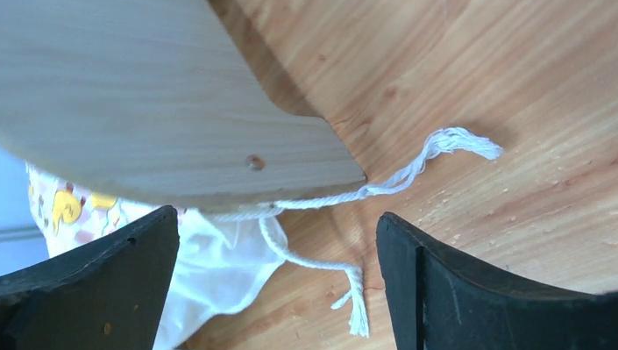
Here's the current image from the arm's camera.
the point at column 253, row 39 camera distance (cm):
41.0
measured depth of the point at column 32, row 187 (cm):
40.4
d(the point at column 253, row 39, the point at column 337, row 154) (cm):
18.9
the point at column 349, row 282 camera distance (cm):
32.1
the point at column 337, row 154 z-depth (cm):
30.5
